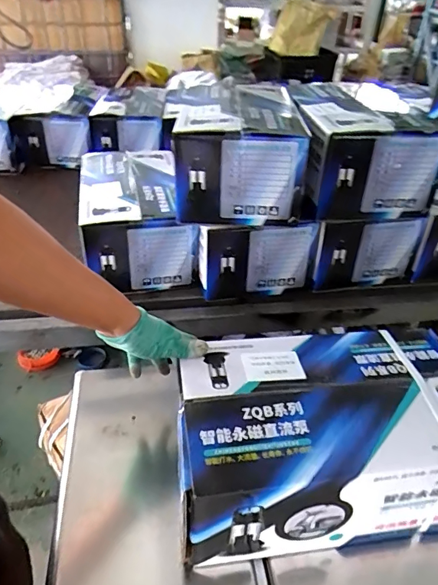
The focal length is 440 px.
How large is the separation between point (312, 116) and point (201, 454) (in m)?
0.676

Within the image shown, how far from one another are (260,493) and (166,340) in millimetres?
234

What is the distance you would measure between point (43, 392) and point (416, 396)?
4.887ft

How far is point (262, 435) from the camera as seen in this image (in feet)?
1.715

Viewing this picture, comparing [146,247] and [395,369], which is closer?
[395,369]

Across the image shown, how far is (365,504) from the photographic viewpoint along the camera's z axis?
1.739 feet

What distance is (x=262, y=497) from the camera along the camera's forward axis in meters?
0.480

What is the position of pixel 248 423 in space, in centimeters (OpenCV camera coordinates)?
(3.6, 15.7, 53.2)

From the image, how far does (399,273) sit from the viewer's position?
39.75 inches

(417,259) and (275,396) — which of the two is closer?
(275,396)

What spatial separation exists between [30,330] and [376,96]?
0.982 m

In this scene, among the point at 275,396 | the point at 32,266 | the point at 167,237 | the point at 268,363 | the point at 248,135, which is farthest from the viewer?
the point at 167,237

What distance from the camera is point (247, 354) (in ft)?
2.069

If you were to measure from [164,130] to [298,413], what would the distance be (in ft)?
3.657

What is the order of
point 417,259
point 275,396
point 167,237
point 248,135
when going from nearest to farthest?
point 275,396
point 248,135
point 167,237
point 417,259

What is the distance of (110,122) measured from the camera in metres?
1.387

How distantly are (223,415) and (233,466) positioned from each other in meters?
0.065

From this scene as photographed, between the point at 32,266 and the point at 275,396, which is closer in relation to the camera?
the point at 32,266

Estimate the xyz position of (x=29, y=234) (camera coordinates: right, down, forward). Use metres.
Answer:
(-0.202, -0.061, 0.472)

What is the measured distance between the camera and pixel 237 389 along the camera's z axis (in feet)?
1.872

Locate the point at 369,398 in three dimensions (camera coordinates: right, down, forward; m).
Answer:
(0.189, 0.133, 0.556)

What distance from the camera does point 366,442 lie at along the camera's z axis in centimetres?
51.4

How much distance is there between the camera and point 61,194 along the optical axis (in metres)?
1.452
